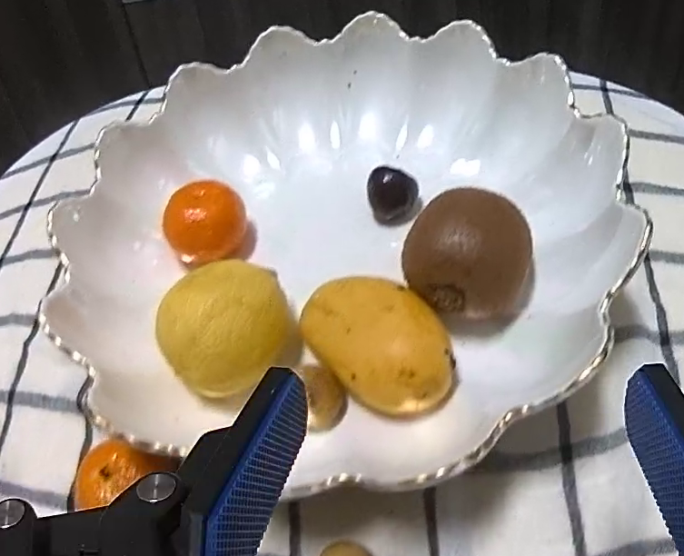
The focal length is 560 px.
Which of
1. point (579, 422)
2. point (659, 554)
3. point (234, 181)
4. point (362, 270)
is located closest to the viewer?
point (659, 554)

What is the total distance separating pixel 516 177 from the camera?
296mm

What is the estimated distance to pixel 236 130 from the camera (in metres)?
0.344

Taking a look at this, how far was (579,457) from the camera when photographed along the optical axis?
0.219 metres

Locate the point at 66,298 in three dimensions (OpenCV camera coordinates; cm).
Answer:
(-13.2, 1.2, 24.4)

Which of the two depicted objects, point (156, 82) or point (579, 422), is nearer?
point (579, 422)

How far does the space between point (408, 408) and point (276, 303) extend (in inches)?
2.81

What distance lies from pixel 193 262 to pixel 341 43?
16.8 cm

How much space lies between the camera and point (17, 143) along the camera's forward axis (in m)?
1.086

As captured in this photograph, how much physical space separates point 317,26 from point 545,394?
2.517ft

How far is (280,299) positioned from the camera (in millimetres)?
248

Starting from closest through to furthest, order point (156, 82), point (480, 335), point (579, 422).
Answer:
point (579, 422), point (480, 335), point (156, 82)

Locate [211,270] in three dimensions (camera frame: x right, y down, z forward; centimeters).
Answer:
(-5.8, -0.3, 24.3)

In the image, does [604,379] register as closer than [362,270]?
Yes

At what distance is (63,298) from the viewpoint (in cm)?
24.2

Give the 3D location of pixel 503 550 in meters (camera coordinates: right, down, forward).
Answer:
(0.060, 0.112, 0.202)

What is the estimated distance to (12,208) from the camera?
0.389m

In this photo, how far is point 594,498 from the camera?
206mm

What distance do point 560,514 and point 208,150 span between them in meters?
0.280

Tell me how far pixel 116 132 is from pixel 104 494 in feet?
0.650

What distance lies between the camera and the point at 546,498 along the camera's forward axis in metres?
0.212

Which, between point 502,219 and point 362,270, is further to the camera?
point 362,270

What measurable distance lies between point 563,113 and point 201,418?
235mm
